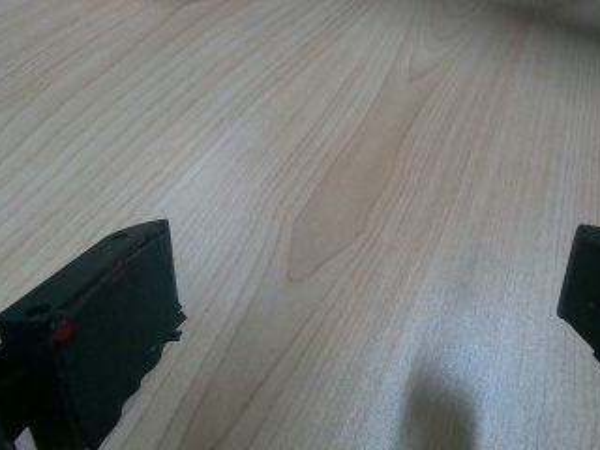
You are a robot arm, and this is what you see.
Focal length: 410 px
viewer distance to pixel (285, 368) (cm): 11
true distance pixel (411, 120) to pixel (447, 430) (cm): 13
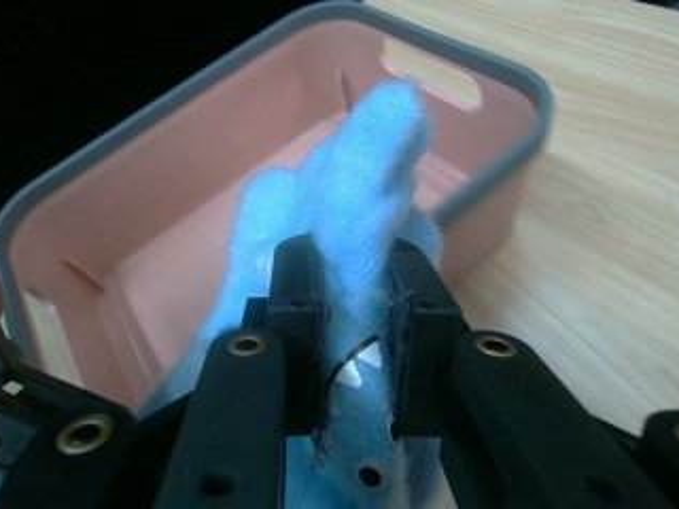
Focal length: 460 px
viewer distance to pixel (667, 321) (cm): 24
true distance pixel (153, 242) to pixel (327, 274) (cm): 28
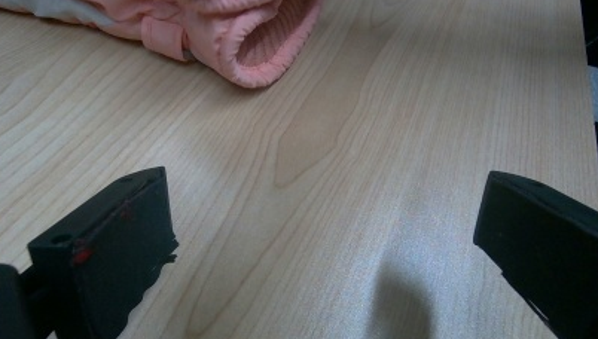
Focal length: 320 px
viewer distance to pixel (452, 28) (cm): 21
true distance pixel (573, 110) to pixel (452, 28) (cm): 8
